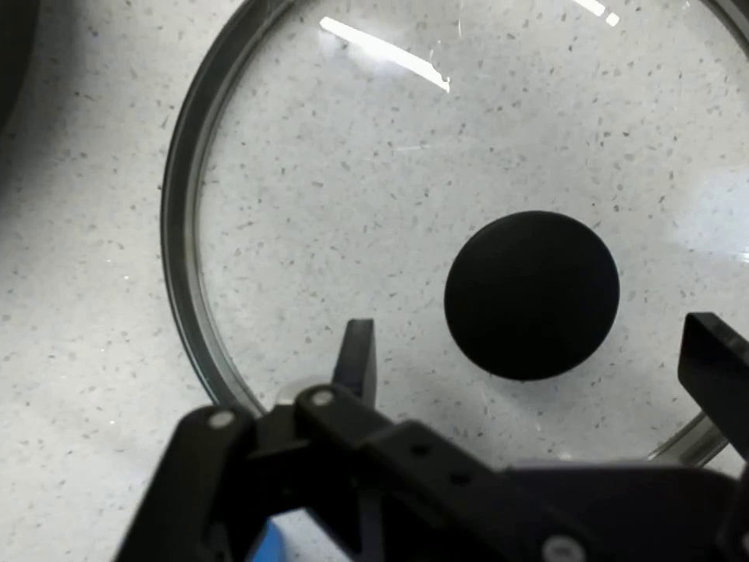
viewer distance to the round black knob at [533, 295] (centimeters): 18.5
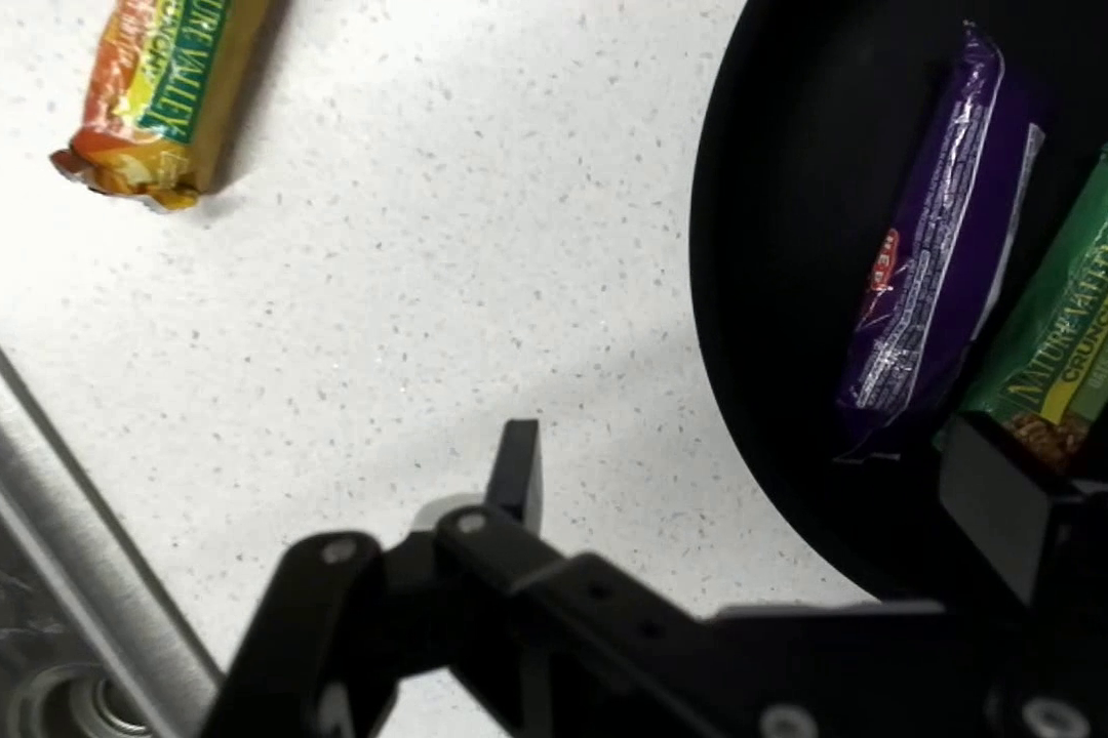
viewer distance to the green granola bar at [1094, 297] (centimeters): 24.5
